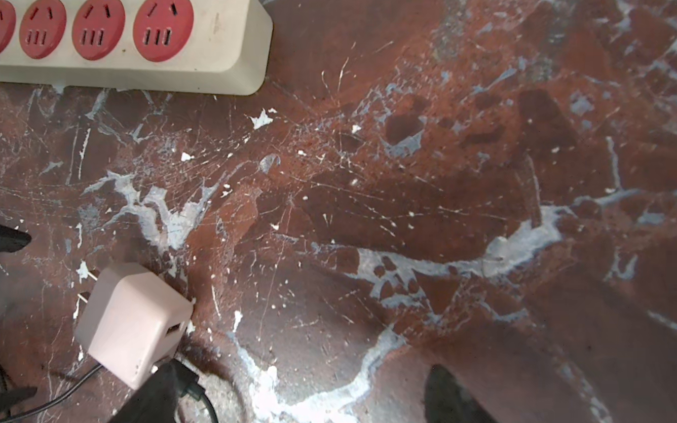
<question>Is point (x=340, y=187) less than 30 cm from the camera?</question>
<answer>Yep.</answer>
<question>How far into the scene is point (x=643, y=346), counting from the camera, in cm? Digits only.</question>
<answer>14.6</answer>
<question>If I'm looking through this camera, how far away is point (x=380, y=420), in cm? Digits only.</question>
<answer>16.1</answer>
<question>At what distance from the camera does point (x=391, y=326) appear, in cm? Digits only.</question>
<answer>16.2</answer>
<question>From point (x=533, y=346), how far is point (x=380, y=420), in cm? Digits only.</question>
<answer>7.0</answer>
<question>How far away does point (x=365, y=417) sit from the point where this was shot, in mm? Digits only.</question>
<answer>162</answer>
